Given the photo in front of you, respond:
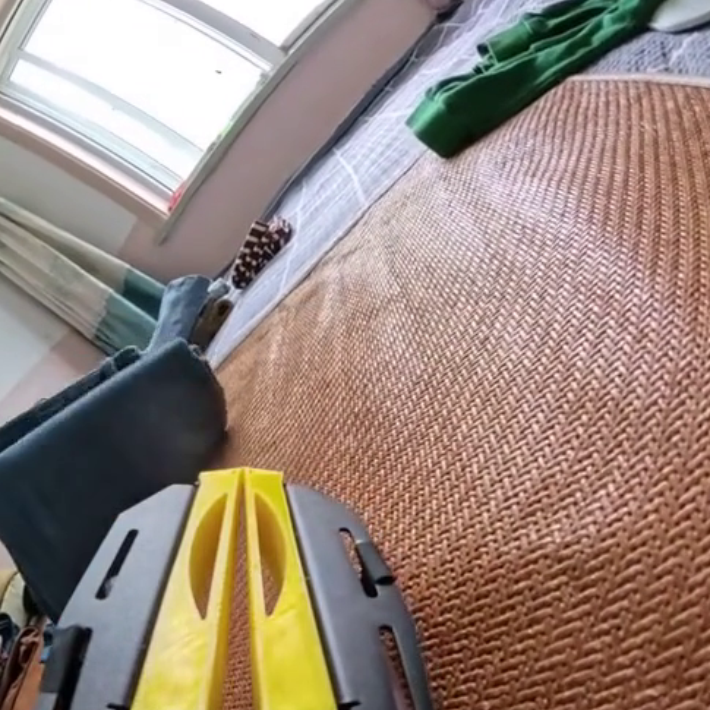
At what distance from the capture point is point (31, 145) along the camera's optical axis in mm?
1969

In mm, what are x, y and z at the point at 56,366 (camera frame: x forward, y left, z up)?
(2048, 1754, 33)

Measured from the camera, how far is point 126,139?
237.3 cm

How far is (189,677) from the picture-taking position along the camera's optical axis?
49 mm

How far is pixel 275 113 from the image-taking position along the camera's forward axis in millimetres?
2086

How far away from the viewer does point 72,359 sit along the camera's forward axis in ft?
7.171

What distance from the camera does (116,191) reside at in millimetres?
2207

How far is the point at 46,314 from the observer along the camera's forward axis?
7.317ft

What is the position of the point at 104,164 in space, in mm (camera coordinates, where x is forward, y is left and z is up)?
(2219, 1454, 1313)

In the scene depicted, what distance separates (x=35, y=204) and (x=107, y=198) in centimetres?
52.0

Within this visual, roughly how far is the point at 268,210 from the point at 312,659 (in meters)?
2.422

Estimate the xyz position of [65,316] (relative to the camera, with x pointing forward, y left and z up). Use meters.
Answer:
(2.209, 1.782, 0.352)

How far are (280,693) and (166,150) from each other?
9.981 feet

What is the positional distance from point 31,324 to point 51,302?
192 mm

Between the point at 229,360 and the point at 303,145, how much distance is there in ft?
6.343

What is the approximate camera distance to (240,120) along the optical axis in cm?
208.1

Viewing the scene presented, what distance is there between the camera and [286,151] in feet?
7.188
